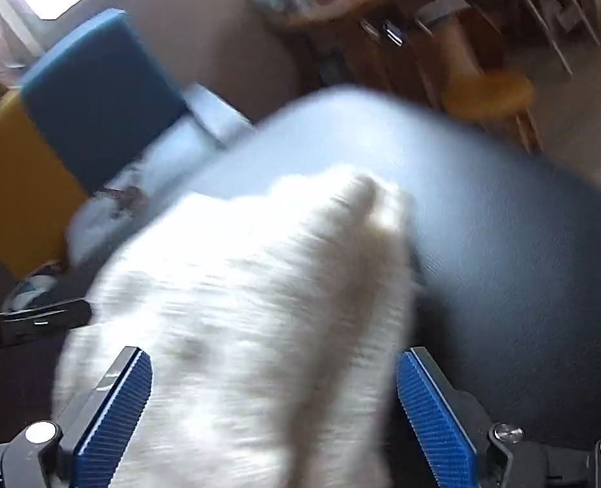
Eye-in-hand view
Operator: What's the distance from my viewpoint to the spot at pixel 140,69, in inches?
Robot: Somewhere near 39.1 in.
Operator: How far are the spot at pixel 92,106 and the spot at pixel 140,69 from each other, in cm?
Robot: Roughly 17.8 cm.
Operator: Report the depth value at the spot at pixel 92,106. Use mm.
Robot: I'd estimate 984 mm.
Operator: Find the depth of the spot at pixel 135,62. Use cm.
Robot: Maybe 98.3 cm.
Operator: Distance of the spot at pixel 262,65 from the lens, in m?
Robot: The spot at pixel 262,65 sits about 1.352 m away.
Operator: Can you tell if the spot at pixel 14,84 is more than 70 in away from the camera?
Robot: No.
